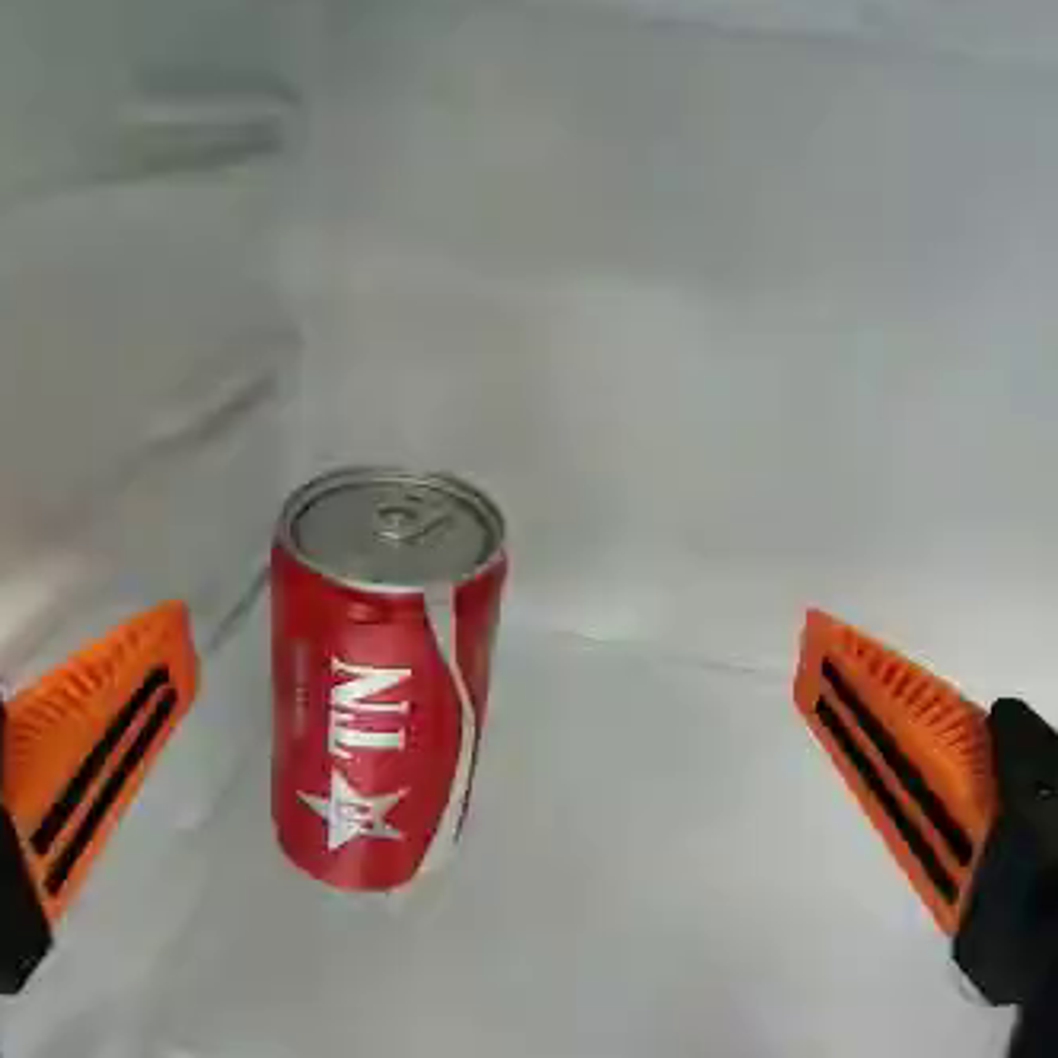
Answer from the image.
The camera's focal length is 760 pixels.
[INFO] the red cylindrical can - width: 5.3 cm
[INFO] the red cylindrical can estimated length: 11.0 cm
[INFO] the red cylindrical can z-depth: 17.5 cm
